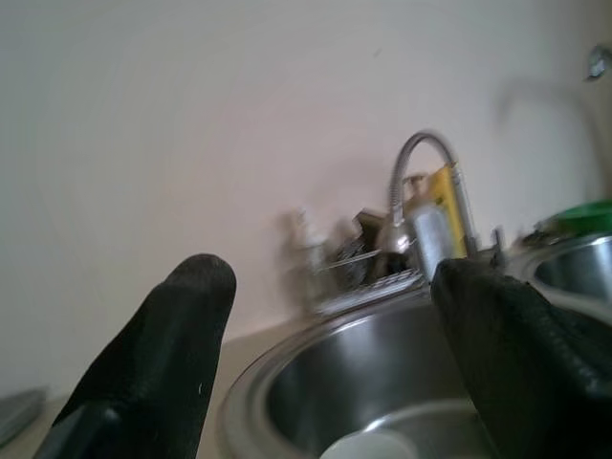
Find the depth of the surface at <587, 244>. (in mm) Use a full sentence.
The surface at <587, 244> is at a depth of 675 mm.
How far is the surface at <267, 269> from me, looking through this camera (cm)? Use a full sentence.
The surface at <267, 269> sits 63.7 cm from the camera.
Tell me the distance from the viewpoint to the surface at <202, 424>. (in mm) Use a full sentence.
The surface at <202, 424> sits 84 mm from the camera.
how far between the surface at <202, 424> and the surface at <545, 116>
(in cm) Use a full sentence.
Measured point to point, the surface at <202, 424> and the surface at <545, 116> are 93.4 cm apart.
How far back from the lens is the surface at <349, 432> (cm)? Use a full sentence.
The surface at <349, 432> sits 51.5 cm from the camera.
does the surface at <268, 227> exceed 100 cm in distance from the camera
no
